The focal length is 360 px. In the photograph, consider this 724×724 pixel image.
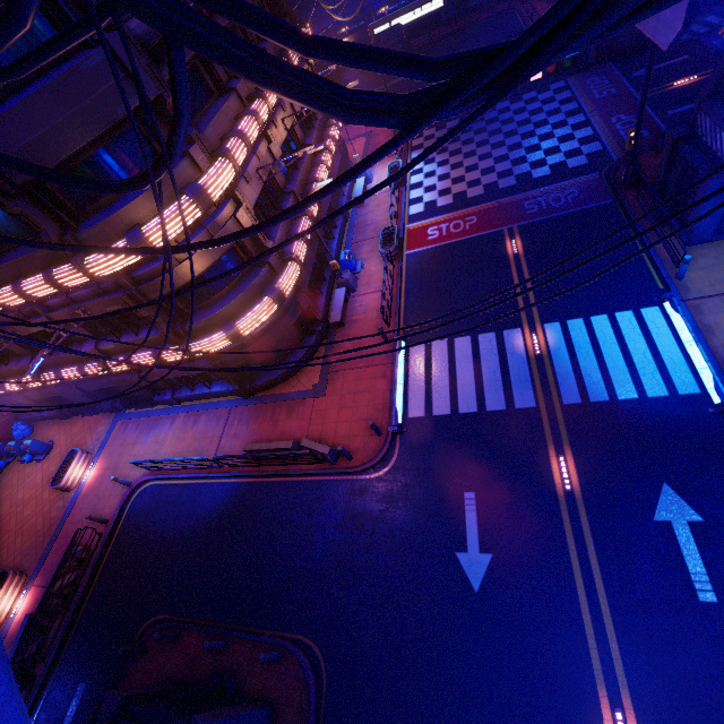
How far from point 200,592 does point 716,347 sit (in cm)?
2048

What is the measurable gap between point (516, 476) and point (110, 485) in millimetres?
19985

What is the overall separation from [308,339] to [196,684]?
13.9 meters

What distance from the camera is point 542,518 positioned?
37.0 ft

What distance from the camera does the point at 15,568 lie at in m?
18.3

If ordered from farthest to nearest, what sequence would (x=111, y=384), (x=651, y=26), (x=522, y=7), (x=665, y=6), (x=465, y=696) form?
(x=522, y=7) → (x=111, y=384) → (x=651, y=26) → (x=465, y=696) → (x=665, y=6)

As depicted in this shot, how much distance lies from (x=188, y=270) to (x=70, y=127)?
15.8ft

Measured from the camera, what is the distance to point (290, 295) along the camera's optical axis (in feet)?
55.7

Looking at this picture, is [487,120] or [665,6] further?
[487,120]

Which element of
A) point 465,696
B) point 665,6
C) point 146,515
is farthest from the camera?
point 146,515

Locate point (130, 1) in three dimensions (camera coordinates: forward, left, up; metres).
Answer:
(2.05, 1.31, 2.04)

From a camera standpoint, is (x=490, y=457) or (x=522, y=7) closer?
(x=490, y=457)

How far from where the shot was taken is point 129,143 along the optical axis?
1114 cm

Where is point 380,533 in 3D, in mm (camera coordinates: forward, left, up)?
(12852, -663, -6084)

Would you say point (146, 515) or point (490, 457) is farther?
point (146, 515)

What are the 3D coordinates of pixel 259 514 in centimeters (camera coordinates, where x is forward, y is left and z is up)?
(1510, 427, -635)

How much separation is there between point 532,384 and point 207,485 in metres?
15.0

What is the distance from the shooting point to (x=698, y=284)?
13.4 m

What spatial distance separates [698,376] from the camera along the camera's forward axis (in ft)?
39.0

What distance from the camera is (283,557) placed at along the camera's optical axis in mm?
13680

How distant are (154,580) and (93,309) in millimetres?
11491

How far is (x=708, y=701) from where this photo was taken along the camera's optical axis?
26.7ft

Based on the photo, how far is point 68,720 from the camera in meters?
13.2
